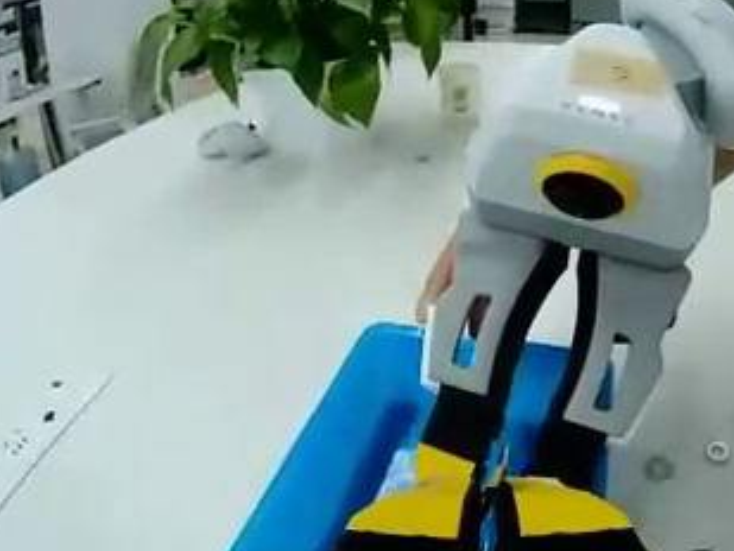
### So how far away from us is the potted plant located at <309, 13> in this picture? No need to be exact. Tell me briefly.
47 cm from the camera.

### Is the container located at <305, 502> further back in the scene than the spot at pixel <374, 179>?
No

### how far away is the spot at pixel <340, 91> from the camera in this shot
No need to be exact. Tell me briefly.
Looks like 51 cm.

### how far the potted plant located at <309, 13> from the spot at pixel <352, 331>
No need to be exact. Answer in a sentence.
I get 34 cm.

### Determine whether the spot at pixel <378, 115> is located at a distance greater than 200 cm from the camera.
No

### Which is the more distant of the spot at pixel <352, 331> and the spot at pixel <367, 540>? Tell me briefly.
Probably the spot at pixel <352, 331>.

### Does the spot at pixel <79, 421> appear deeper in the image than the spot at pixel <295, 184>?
No

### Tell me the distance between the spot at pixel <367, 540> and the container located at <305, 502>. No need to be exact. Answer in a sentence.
The distance is about 12 cm.

